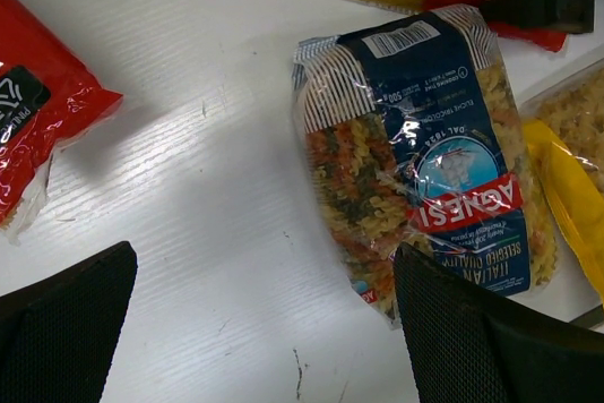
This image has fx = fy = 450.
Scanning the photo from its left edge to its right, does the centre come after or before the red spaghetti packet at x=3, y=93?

after

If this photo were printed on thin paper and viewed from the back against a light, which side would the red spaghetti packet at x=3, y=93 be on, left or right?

right

